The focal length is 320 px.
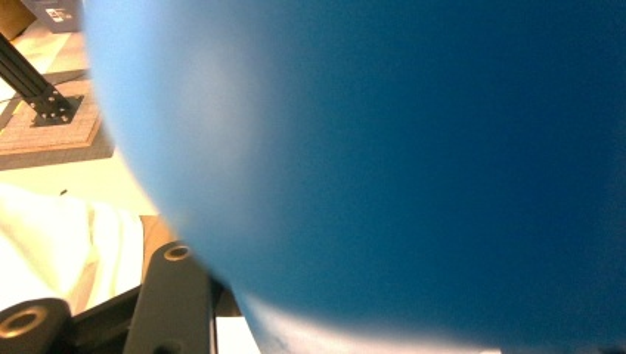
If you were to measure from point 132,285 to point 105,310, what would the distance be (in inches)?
12.89

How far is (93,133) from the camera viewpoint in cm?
138.4

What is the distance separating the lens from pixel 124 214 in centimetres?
41.5

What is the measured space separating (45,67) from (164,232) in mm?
1923

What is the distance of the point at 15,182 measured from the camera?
124.8 centimetres

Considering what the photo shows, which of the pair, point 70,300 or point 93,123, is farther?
point 93,123

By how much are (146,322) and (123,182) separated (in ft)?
4.387

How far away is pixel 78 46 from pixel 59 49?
0.356 ft

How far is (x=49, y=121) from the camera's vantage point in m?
1.448

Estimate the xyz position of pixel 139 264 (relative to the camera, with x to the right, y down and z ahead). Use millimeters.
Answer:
(-198, 101, 365)

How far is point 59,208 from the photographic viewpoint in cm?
37.1

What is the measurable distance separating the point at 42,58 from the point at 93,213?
1.975 m

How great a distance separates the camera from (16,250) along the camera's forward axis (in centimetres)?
28.6

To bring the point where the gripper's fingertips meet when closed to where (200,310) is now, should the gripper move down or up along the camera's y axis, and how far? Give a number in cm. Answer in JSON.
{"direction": "down", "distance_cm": 2.1}

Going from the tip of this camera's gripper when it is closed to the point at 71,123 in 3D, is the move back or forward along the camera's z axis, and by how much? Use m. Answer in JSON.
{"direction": "forward", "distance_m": 1.319}

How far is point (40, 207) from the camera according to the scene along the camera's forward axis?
35.7 cm

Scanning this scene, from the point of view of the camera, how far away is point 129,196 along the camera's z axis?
45.99 inches

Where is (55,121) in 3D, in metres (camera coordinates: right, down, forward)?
(-1.168, -0.250, 1.446)

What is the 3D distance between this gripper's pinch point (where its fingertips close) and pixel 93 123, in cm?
165.8

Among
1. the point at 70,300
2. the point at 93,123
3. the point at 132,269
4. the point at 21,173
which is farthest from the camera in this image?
the point at 93,123

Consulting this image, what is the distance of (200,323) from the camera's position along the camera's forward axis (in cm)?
6.3

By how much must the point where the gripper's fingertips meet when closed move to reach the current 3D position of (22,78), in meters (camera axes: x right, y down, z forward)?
(-1.182, -0.403, 1.180)

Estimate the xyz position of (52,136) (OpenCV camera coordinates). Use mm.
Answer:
(-1137, -175, 1391)

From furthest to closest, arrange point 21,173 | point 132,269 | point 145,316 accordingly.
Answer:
point 21,173 → point 132,269 → point 145,316

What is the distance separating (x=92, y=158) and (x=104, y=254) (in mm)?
1163

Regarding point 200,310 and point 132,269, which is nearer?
point 200,310
